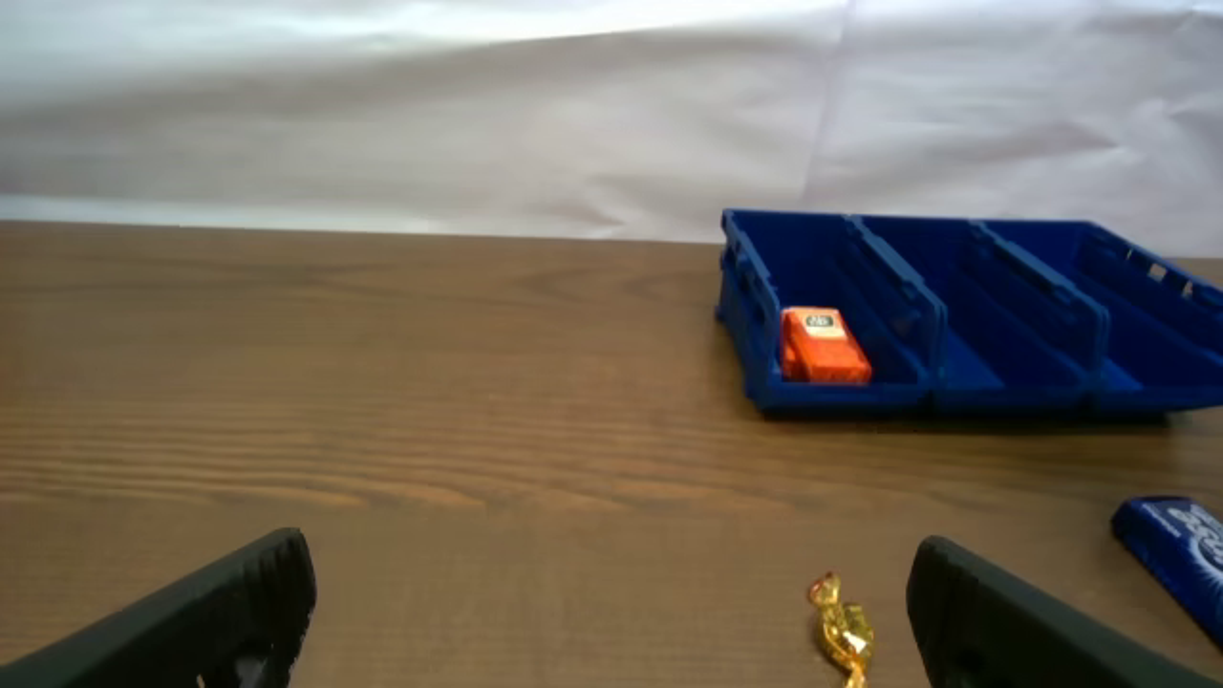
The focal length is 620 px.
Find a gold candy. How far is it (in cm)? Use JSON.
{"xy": [839, 627], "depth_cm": 25.6}
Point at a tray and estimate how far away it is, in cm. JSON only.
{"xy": [994, 390], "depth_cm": 37.0}
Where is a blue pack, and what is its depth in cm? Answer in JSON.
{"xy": [1170, 541], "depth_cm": 28.9}
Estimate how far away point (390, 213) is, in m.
0.590
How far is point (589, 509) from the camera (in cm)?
32.0
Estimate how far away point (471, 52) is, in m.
0.515
